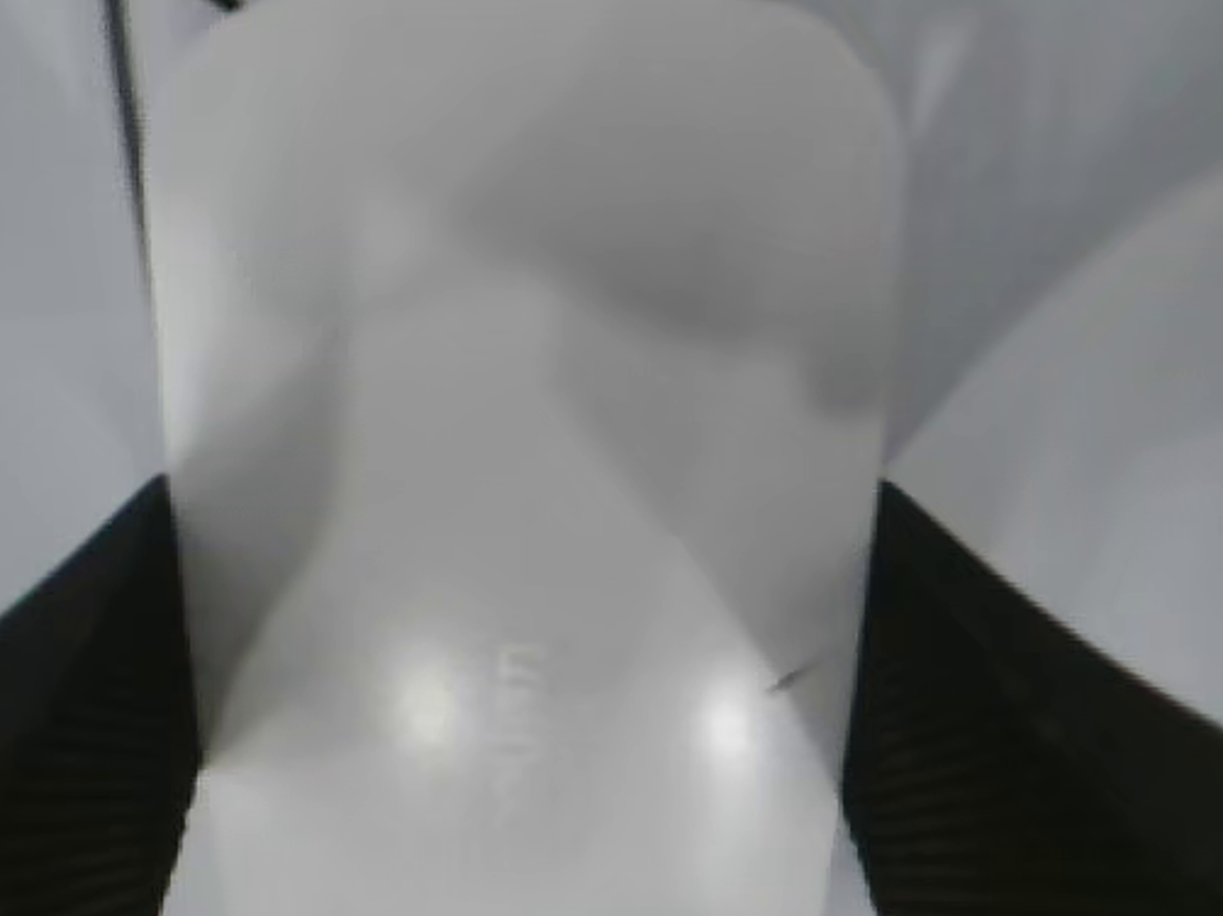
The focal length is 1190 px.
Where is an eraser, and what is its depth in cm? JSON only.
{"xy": [525, 366], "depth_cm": 9.4}
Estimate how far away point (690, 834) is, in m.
0.109
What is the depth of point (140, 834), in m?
0.093
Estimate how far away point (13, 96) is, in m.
0.112
